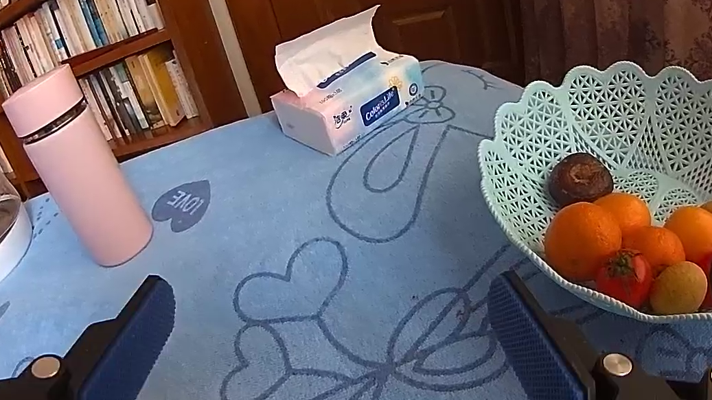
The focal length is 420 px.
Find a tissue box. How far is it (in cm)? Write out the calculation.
Pixel: (367, 92)
Endpoints: (339, 71), (367, 133)
Apparent size = sqrt((367 - 339)^2 + (133 - 71)^2) = 68 px
Physical size ≈ 6.4 cm
Distance from the camera = focal length * physical size / apparent size = 420 * 6.4 / 68 = 39.5 cm
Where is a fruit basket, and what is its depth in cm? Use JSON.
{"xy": [676, 139], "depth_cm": 23.0}
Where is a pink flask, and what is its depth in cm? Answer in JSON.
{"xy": [51, 118], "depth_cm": 25.5}
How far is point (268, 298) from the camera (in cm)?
24.7
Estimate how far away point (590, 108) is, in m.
0.268
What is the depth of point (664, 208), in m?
0.207
